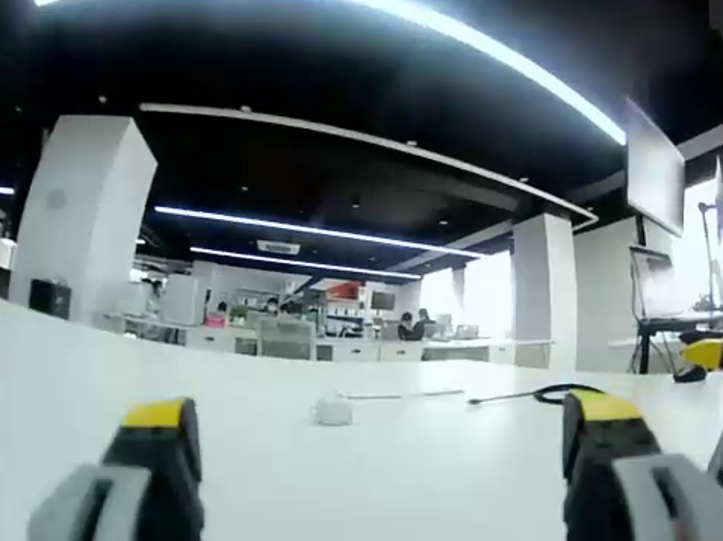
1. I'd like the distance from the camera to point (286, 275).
6.415 m
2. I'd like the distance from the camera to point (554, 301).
3.992 m
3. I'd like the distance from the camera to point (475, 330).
5.769 m
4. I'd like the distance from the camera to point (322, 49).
2.055 m
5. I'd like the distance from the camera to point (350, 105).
2.718 m
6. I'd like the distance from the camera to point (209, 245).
6.030 m
